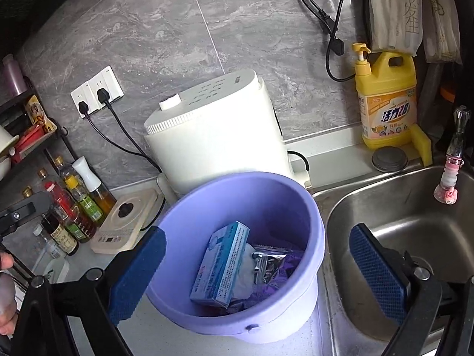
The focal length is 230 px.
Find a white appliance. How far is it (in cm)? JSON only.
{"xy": [217, 128], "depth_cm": 29.3}
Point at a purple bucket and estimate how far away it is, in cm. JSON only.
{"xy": [280, 213], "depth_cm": 29.2}
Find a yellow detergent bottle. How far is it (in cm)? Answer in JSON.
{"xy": [385, 87], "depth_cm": 39.9}
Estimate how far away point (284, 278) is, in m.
0.218
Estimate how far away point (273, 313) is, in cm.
14.3
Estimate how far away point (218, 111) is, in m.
0.284
